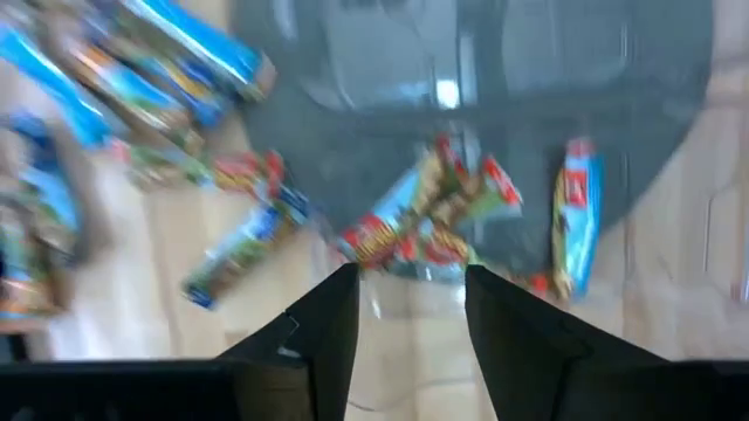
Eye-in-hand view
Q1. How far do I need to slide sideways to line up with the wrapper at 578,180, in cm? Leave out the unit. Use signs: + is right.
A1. 13.8

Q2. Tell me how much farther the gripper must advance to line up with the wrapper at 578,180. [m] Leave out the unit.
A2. 0.176

